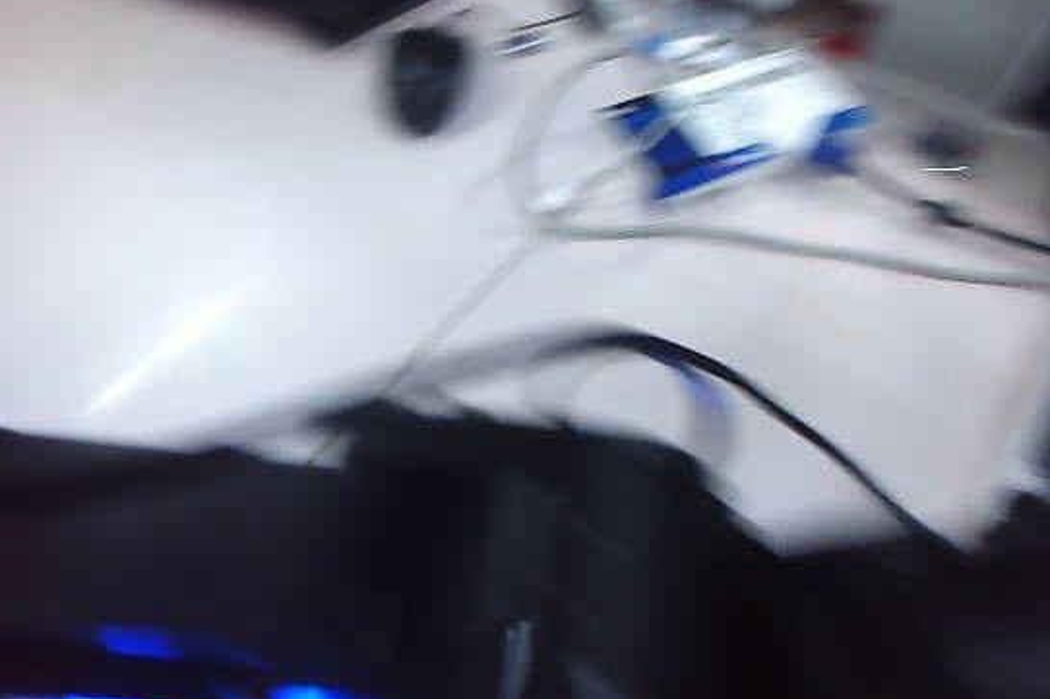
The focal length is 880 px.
Question: Hey, how wide's the black computer mouse in cm? Tell me briefly.
Answer: The black computer mouse measures 5.3 centimetres across.

Question: Compute the depth of the black computer mouse in camera coordinates. Report lengths in cm. Answer in a sentence.
Answer: The distance between the camera and the black computer mouse comes out to 62.6 centimetres.

